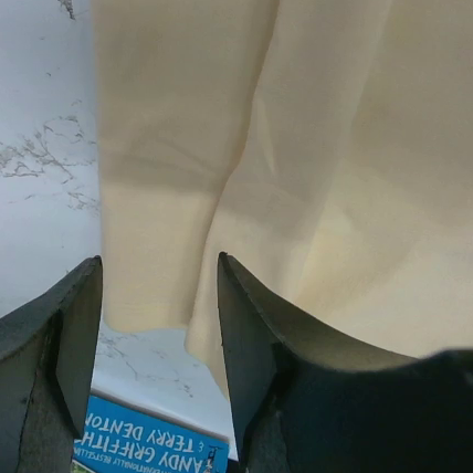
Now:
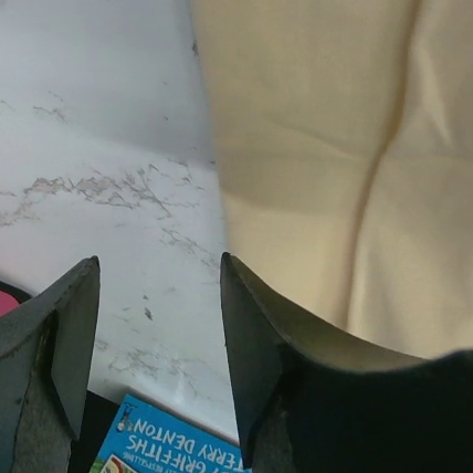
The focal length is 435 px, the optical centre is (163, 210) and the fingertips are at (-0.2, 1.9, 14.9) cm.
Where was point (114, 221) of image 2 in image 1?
[24, 193]
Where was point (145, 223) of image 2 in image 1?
[52, 190]
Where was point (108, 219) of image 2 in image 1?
[18, 192]
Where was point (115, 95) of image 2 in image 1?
[0, 58]
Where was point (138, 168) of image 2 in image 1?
[35, 131]
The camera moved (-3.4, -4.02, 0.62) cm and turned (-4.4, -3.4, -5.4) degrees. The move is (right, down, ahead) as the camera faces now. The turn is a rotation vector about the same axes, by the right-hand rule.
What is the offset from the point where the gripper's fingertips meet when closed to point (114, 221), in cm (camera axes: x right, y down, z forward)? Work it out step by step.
In image 1: (24, 193)
Lens distortion: small
Without the rotation = (24, 193) rotated by (4.4, 3.4, 5.4) degrees = (55, 148)
Shift in y = 148 - 221 = -73 px
Pixels from centre = 148 - 210 = -62 px
Depth = (focal length * move down - pixels from centre * move ahead) / shift = (435 * (-4.02) - (-62) * 0.62) / (-73) = (-1748.7 - (-38.44)) / (-73) = -1710.26 / (-73) = 23.4 cm
Right of the camera = (x - centre x) * depth / focal length = (114 - 163) * 23.4 / 435 = -2.6 cm
Down from the camera = (y - centre y) * depth / focal length = (221 - 210) * 23.4 / 435 = 0.6 cm
Offset = (right, down, depth) - fingertips = (-2.6, 0.6, 23.4) - (-0.2, 1.9, 14.9) = (-2.4, -1.3, 8.5) cm
Between the fingers? no
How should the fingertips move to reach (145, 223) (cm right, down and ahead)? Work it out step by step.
In image 1: (52, 190)
Lens distortion: small
Without the rotation = (52, 190) rotated by (4.4, 3.4, 5.4) degrees = (82, 148)
Shift in y = 148 - 223 = -75 px
Pixels from centre = 148 - 210 = -62 px
Depth = (focal length * move down - pixels from centre * move ahead) / shift = (435 * (-4.02) - (-62) * 0.62) / (-75) = (-1748.7 - (-38.44)) / (-75) = -1710.26 / (-75) = 22.8 cm
Right of the camera = (x - centre x) * depth / focal length = (145 - 163) * 22.8 / 435 = -0.9 cm
Down from the camera = (y - centre y) * depth / focal length = (223 - 210) * 22.8 / 435 = 0.7 cm
Offset = (right, down, depth) - fingertips = (-0.9, 0.7, 22.8) - (-0.2, 1.9, 14.9) = (-0.7, -1.2, 7.9) cm
Between the fingers? no
